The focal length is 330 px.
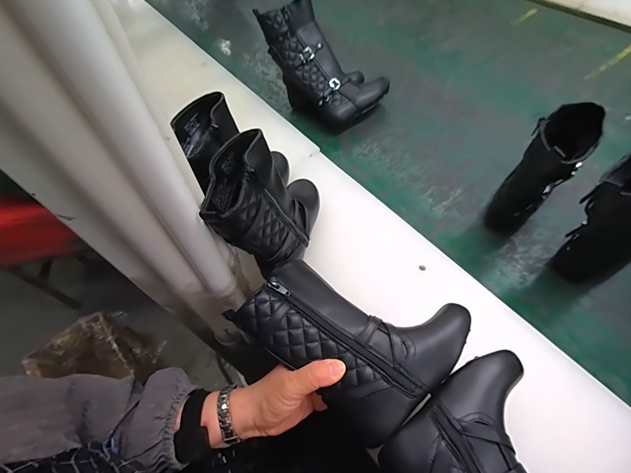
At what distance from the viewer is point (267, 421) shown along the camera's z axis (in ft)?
1.032

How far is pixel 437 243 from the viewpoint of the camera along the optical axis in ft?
1.713

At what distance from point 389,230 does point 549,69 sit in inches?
23.92

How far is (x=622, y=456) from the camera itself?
0.318 meters

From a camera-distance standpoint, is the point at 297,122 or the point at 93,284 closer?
the point at 297,122

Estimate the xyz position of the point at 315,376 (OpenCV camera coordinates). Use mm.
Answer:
(0, 130, 304)

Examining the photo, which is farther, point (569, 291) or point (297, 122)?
point (297, 122)

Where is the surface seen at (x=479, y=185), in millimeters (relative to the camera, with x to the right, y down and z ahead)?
(290, -90, 582)

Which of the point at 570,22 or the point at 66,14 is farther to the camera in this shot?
the point at 570,22

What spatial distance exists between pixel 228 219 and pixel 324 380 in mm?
172

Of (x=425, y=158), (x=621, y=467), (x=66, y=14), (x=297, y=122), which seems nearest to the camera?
(x=66, y=14)

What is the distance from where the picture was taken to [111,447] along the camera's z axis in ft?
0.911

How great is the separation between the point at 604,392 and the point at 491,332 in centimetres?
11.6

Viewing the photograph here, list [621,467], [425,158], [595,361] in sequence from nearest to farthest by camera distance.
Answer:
[621,467], [595,361], [425,158]

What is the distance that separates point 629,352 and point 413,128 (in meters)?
0.498

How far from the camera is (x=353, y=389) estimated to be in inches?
12.05

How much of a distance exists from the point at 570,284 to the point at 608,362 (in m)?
0.106

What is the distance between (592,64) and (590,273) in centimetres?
60.3

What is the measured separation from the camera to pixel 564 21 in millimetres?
869

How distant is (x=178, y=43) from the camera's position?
2.744 feet

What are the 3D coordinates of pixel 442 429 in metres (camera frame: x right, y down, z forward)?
(0.110, 0.167, 0.283)

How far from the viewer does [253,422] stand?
1.050ft

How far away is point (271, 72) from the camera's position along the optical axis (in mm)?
845
